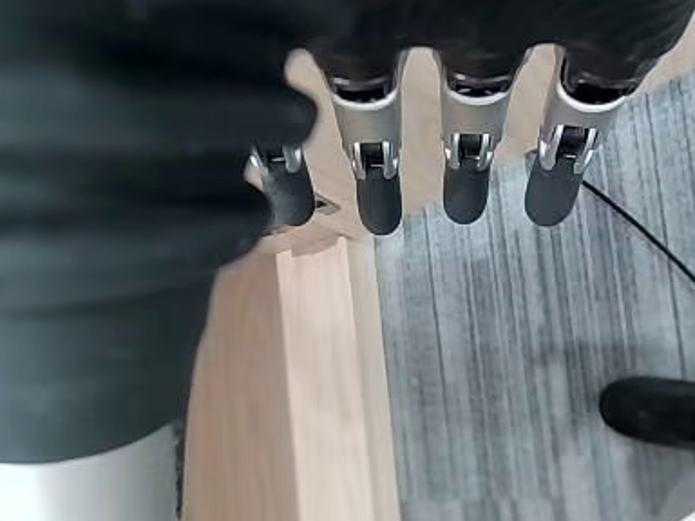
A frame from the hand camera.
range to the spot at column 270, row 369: 29.1 in.
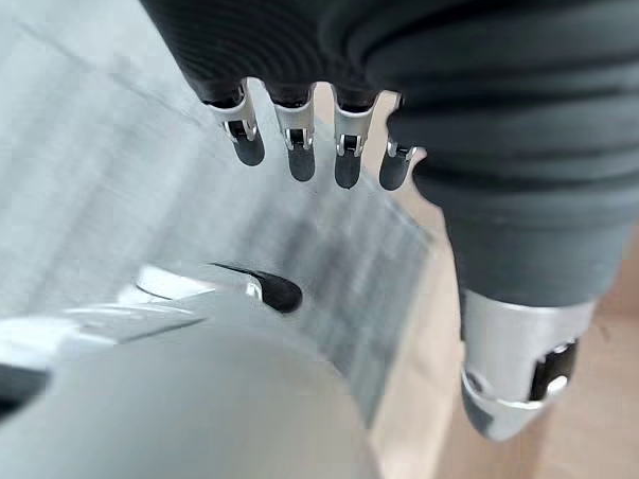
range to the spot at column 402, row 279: 28.2 in.
